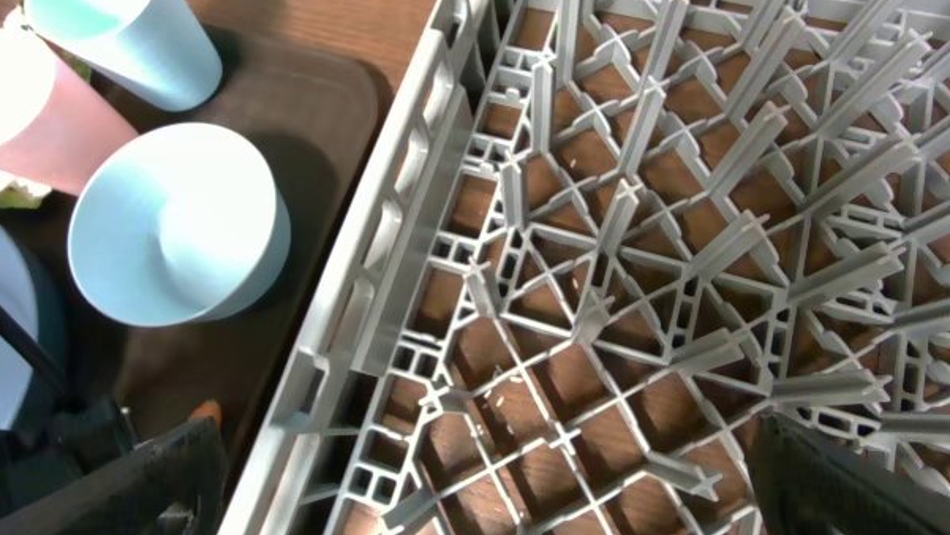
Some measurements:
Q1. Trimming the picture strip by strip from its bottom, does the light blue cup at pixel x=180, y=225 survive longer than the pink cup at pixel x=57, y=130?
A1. no

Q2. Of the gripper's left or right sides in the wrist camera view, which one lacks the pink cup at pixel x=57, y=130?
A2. right

